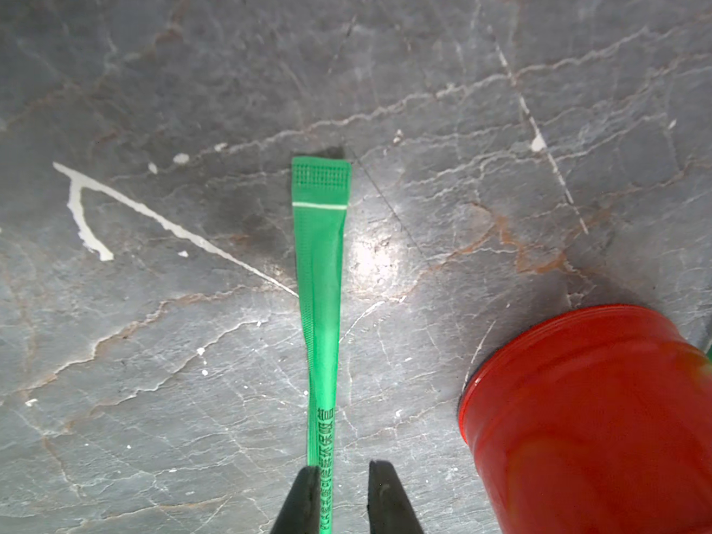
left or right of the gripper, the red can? right
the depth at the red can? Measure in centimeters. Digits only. 8.2
